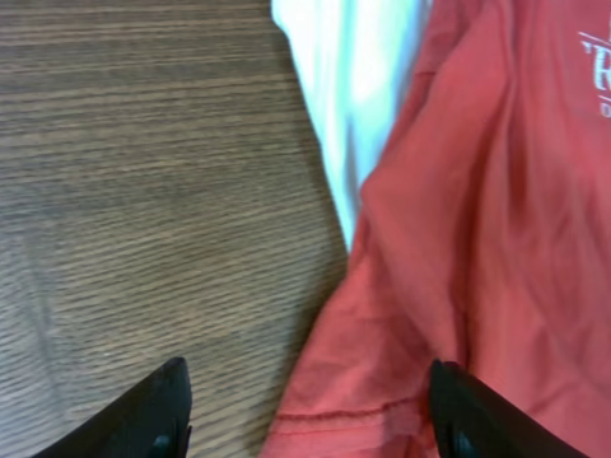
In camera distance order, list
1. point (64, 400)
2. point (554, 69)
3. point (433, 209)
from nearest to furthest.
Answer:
point (64, 400) → point (433, 209) → point (554, 69)

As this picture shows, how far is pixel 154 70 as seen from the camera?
5.78 inches

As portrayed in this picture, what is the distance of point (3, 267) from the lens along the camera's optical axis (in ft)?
0.422

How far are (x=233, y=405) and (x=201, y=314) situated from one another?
0.034m

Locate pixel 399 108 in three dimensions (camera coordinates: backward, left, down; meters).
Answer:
(-0.166, -0.038, -0.049)

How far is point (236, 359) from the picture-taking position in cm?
14.8

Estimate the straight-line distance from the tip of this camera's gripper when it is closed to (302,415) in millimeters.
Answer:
63

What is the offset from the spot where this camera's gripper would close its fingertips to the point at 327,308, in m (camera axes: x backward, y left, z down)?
(-0.056, -0.005, -0.006)

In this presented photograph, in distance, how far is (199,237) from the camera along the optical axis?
147 millimetres

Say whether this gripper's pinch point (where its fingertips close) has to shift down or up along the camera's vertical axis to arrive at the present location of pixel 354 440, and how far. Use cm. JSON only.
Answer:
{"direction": "down", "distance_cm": 4.4}

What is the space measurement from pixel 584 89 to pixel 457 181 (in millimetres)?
105

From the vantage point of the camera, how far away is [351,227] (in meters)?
0.157

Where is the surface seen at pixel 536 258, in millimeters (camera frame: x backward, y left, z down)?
(-175, -100, 13)

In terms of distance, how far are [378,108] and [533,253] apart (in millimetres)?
91

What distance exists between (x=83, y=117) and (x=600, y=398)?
24.0cm

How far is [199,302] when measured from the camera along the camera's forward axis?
0.477 feet

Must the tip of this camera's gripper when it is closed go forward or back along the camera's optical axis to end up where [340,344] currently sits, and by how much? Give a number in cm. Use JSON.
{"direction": "forward", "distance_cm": 5.6}

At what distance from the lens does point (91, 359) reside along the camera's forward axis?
0.440ft

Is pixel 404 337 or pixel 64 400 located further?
pixel 404 337

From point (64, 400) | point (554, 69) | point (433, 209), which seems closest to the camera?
point (64, 400)

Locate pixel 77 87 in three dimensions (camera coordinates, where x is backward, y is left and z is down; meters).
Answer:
(-0.139, 0.076, -0.047)

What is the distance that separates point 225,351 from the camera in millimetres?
147

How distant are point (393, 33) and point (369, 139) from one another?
0.156 ft

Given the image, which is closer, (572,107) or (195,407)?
(195,407)

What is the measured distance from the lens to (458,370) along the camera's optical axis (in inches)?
3.26

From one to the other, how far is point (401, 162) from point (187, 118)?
7.9cm

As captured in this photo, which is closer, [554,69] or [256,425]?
[256,425]
